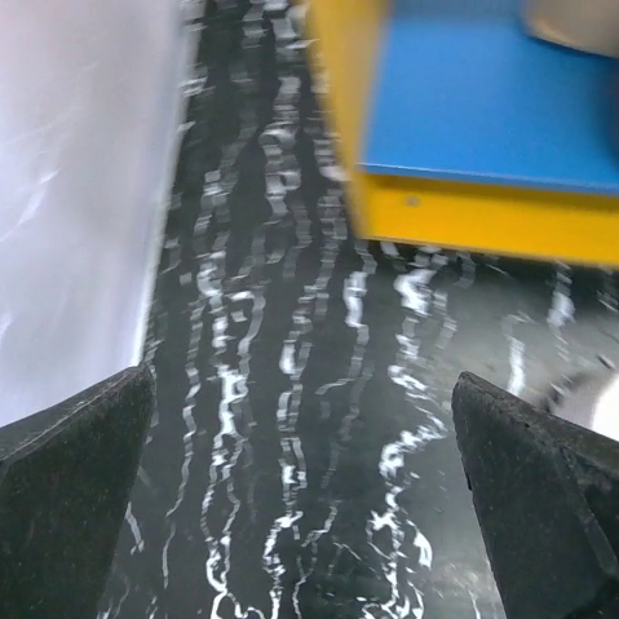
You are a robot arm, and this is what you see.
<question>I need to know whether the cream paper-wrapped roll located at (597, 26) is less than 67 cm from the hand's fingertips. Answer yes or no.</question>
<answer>Yes.</answer>
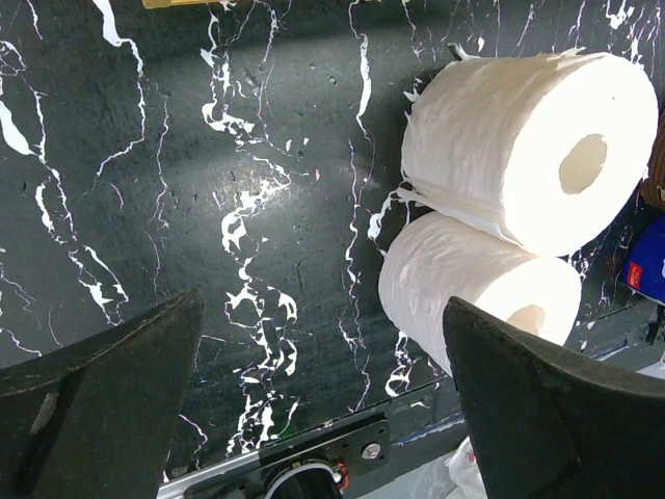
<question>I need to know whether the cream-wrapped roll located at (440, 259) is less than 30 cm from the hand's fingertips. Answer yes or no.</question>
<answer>Yes.</answer>
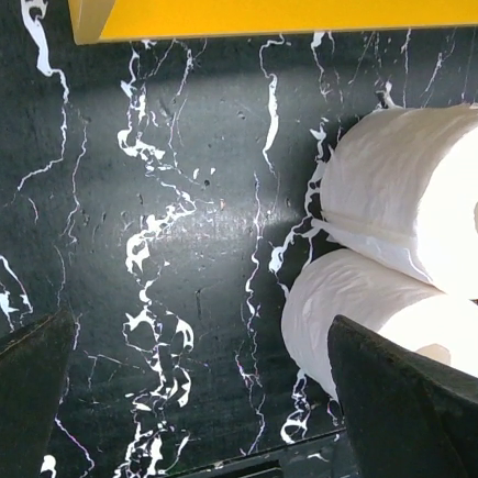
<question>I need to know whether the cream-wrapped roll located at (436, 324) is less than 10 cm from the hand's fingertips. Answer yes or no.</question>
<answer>No.</answer>
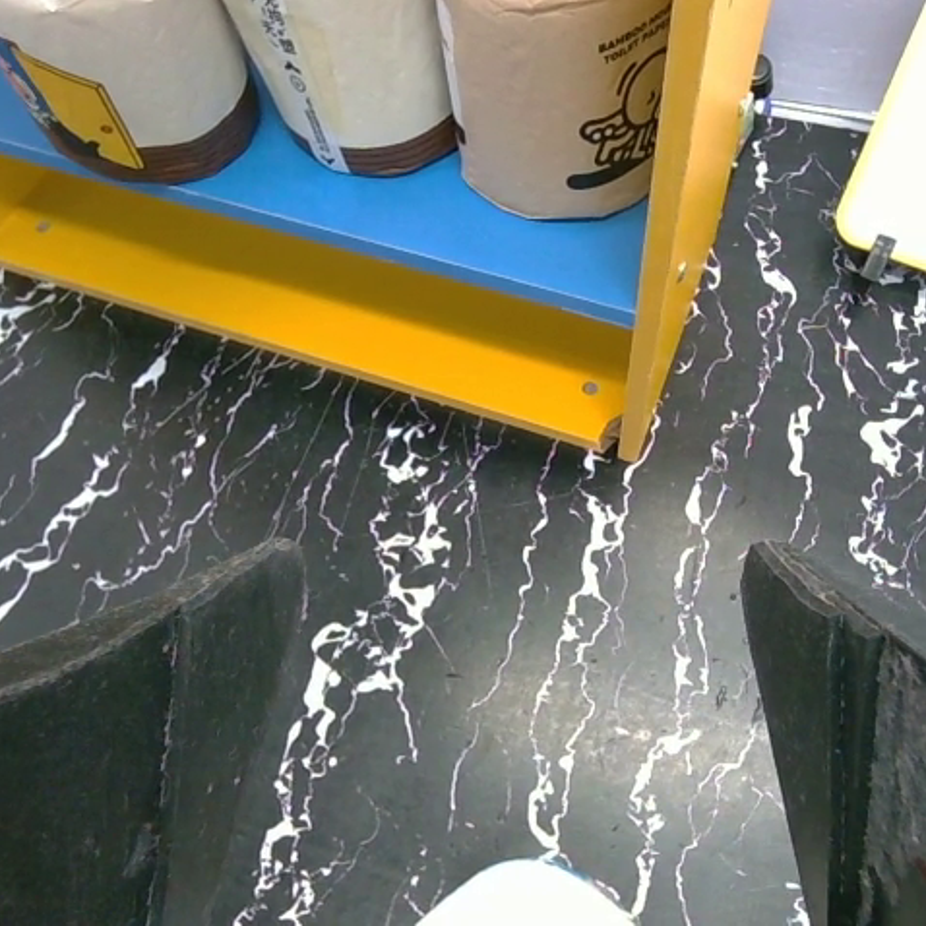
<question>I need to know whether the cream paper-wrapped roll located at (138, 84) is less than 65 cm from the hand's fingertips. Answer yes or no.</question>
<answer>Yes.</answer>
